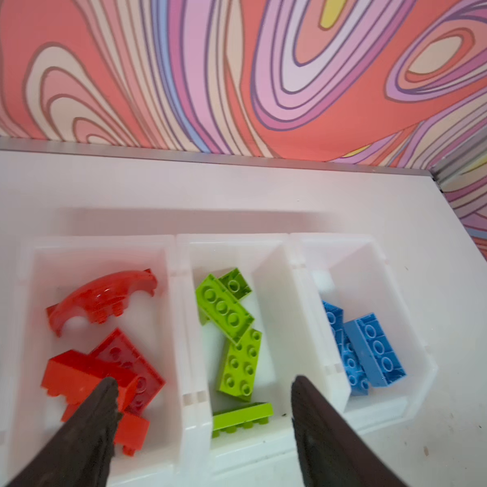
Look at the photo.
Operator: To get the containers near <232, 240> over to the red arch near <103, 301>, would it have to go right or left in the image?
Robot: left
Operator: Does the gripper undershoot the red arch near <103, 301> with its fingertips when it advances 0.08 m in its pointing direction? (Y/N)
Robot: Y
